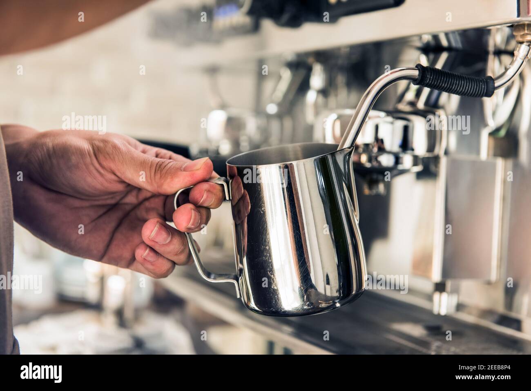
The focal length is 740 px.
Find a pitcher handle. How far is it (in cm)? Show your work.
Pixel: (194, 248)
Edges: (209, 180), (214, 282)
Span in pixels = sqrt((214 - 209)^2 + (282 - 180)^2) = 102 px
Actual span ≈ 6.8 cm
Depth = focal length * actual span / span in pixels = 740 * 6.8 / 102 = 49.3 cm
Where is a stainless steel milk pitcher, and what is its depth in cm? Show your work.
Pixel: (292, 229)
Edges: (288, 146), (299, 315)
Span in pixels = sqrt((299 - 288)^2 + (315 - 146)^2) = 169 px
Actual span ≈ 10.1 cm
Depth = focal length * actual span / span in pixels = 740 * 10.1 / 169 = 44.2 cm
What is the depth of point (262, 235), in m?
0.443
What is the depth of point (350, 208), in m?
0.452
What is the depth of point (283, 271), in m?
0.436
